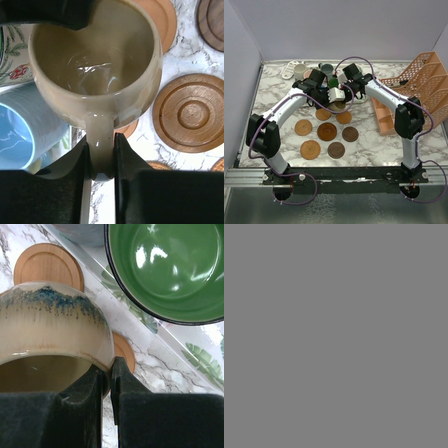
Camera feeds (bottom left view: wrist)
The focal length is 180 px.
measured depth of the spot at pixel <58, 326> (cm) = 10.0
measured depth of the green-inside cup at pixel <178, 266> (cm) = 19.0
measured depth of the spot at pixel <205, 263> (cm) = 18.2
